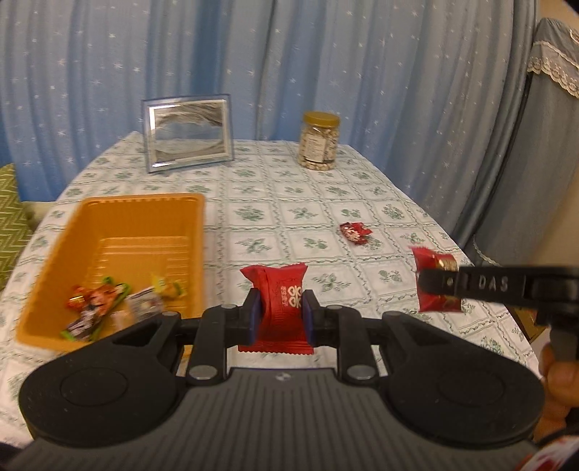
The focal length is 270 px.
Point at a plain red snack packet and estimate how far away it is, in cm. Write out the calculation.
Position in the image: (280, 290)
Endpoints: (275, 267), (275, 353)
Size in the image = 353 - 267 = 86 px
Actual size ~ 5.0 cm
Depth = focal length * actual size / size in the image = 270 * 5.0 / 86 = 15.7 cm
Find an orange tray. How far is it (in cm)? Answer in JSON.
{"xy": [108, 217], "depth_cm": 37.0}
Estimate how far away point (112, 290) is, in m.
0.282
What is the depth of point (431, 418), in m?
0.039
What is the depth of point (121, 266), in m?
0.343
